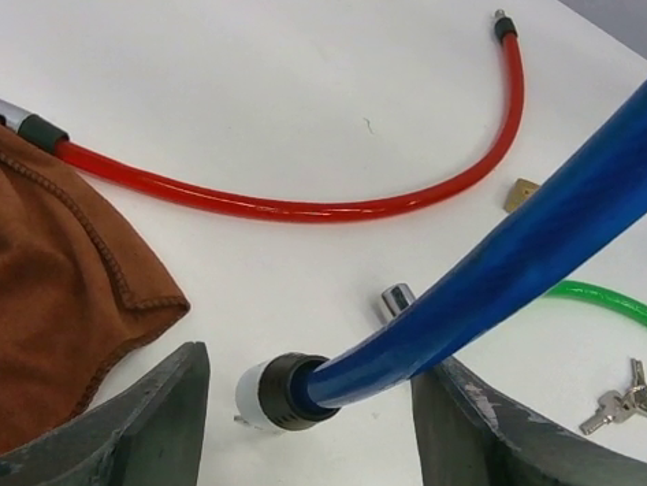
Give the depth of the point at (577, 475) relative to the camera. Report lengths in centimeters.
Roughly 6.6 cm
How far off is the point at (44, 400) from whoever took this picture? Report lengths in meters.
Roughly 0.269 m
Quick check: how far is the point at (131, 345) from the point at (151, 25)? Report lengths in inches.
Roughly 11.2 in
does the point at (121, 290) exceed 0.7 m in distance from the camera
No
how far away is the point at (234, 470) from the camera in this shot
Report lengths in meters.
Roughly 0.275 m
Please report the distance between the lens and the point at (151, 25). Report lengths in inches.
Roughly 18.4 in
